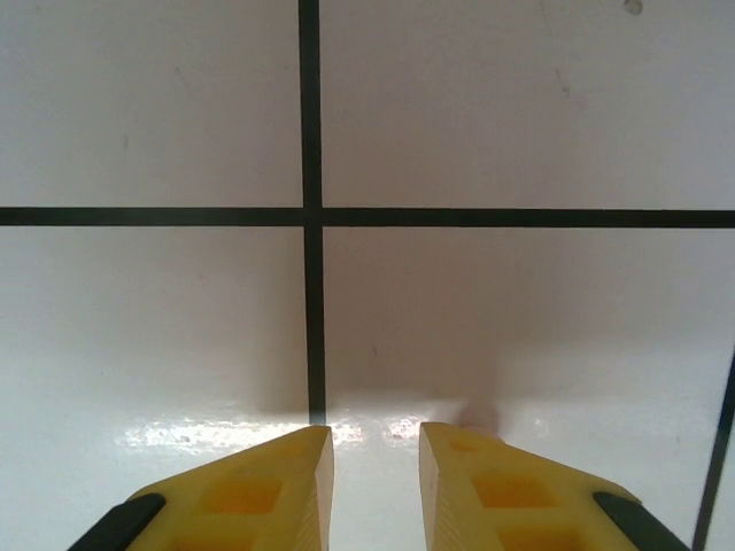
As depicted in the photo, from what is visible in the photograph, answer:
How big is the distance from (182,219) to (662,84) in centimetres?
10.2

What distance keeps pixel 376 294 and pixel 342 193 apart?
2.3 centimetres

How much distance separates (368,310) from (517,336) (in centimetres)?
3.5

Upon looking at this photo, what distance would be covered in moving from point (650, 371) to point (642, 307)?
0.054ft

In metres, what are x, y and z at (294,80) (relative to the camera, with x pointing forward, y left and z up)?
(0.088, 0.014, 0.039)

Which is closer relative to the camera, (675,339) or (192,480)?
(192,480)

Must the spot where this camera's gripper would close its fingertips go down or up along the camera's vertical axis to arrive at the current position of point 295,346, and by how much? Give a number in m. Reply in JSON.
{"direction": "up", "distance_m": 0.020}

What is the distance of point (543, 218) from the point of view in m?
0.097

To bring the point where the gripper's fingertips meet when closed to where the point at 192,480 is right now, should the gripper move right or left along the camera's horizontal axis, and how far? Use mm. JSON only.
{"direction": "left", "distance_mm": 28}

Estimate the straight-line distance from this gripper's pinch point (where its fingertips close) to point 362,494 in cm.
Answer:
2.7

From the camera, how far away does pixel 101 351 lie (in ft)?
0.331

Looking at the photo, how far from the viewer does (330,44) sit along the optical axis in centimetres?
8.7

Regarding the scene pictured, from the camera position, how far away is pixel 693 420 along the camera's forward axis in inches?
4.32

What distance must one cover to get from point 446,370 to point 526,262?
0.030 metres

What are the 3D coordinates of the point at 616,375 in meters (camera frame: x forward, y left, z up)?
(0.106, -0.059, -0.023)

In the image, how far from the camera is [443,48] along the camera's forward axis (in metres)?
0.088

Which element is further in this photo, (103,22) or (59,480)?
(59,480)

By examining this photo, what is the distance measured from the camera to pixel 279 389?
0.104 metres

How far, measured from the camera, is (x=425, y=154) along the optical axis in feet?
0.303

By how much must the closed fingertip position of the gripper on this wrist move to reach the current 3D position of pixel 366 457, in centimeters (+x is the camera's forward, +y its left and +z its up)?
(1.6, 0.2, -0.8)

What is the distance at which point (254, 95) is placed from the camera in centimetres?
8.9

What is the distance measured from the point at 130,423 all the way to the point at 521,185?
4.07 inches

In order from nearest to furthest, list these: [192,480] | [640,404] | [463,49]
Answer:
[192,480] → [463,49] → [640,404]

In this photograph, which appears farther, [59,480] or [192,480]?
[59,480]

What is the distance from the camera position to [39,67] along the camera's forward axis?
0.086 meters

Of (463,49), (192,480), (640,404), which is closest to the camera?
(192,480)

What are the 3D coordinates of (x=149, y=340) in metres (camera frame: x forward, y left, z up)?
(0.101, 0.048, -0.013)
